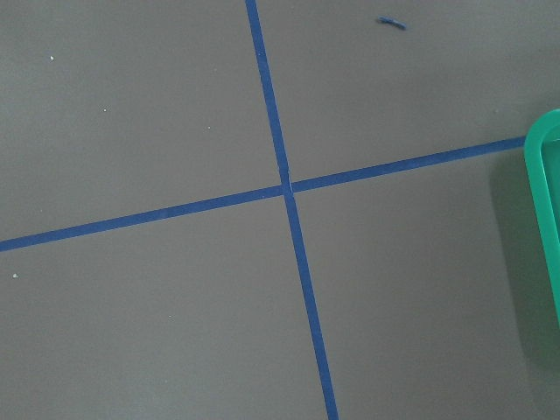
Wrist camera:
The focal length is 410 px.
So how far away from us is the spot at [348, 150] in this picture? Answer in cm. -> 38.7
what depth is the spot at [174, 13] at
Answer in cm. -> 39.4
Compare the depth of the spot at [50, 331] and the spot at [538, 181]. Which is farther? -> spot at [50, 331]
